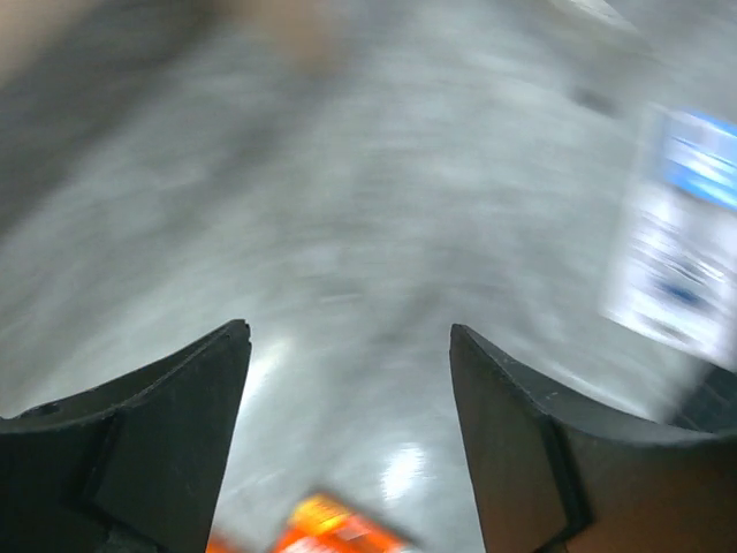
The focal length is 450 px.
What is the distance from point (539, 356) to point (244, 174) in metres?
0.281

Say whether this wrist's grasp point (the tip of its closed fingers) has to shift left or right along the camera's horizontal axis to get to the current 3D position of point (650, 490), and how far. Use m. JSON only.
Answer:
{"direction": "right", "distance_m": 0.037}

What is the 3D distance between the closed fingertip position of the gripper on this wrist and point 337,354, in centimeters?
20.9

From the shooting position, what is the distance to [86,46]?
0.379 meters

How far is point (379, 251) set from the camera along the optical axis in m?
0.366

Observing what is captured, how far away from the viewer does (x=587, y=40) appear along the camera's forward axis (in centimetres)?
40.3

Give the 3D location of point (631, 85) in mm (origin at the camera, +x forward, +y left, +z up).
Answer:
(399, -237, 173)

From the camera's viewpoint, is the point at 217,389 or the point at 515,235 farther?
the point at 515,235

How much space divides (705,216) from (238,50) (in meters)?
0.427

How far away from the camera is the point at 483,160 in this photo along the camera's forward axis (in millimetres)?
382

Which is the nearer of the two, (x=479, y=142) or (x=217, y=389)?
(x=217, y=389)

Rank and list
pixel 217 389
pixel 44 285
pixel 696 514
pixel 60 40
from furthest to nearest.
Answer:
pixel 60 40
pixel 44 285
pixel 217 389
pixel 696 514

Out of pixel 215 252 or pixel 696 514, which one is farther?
pixel 215 252

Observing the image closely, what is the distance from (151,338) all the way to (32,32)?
281 millimetres

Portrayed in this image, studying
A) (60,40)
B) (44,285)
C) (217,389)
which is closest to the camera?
(217,389)

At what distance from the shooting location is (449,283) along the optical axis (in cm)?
36.6

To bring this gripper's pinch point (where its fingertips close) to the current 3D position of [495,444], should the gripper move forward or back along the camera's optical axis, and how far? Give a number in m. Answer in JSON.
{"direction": "back", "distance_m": 0.053}

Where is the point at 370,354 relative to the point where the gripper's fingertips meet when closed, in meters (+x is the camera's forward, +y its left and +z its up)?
(0.205, -0.009, -0.041)

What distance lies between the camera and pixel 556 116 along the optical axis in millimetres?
391

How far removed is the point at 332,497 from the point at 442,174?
27.1cm

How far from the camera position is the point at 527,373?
10.0cm

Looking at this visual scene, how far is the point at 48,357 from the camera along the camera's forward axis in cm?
34.2

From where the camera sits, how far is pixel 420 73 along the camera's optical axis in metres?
0.391

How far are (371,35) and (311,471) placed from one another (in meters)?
0.367

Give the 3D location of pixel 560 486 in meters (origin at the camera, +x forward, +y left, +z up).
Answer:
(0.064, -0.028, -0.030)

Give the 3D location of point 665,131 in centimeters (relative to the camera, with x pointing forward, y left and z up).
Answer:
(39.4, -26.4, 13.0)

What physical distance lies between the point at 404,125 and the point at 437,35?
9.1 centimetres
